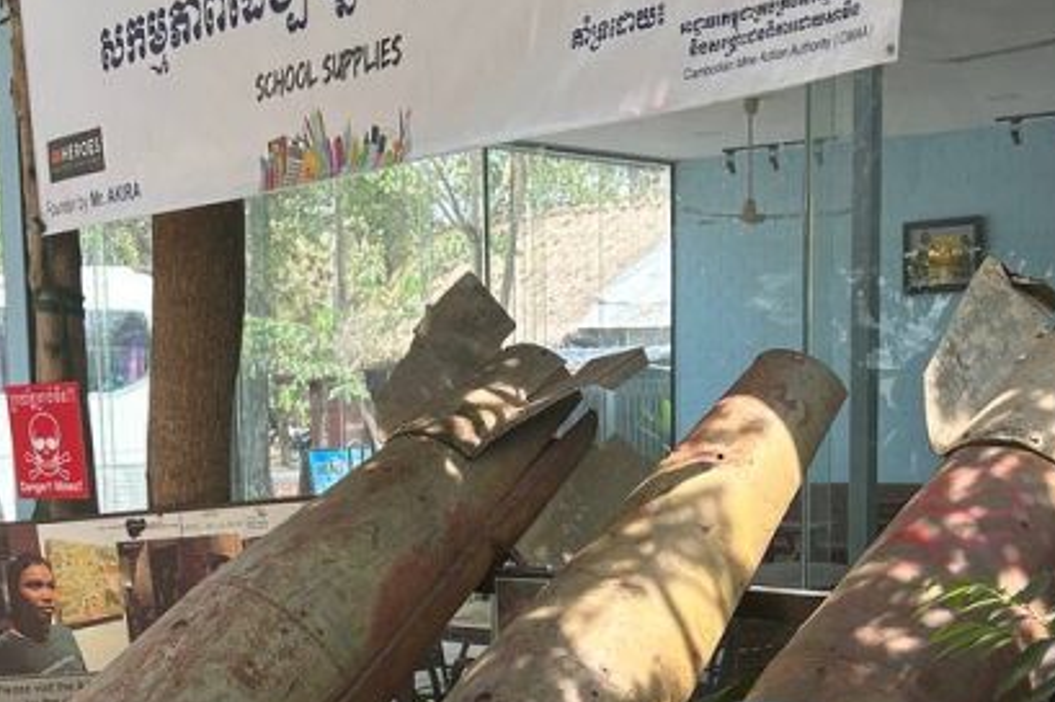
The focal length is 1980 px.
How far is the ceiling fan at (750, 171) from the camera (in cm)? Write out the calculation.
Edges: (769, 102), (734, 221)
Physical span ≈ 24.9 cm
Span in pixels = √((769 - 734)² + (221 - 102)²) = 124 px
Distance from the camera = focal length · physical span / span in pixels = 1980 · 24.9 / 124 = 397.6 cm
